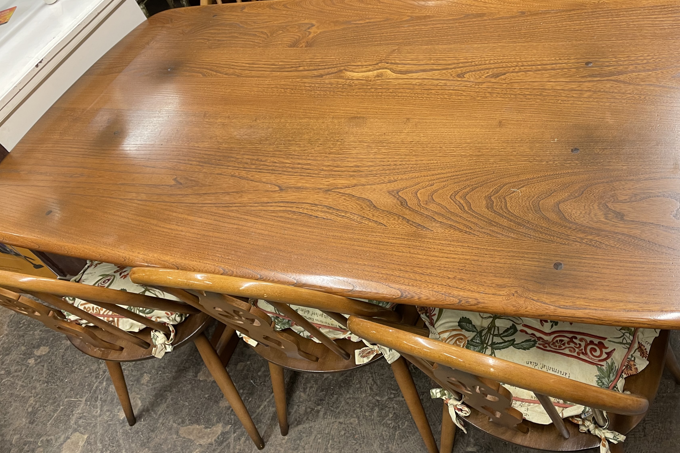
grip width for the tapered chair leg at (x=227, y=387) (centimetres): 3
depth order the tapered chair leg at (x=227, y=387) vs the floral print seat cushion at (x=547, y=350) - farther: tapered chair leg
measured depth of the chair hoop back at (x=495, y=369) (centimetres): 114
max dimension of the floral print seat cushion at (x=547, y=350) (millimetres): 366
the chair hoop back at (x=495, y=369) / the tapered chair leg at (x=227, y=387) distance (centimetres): 80
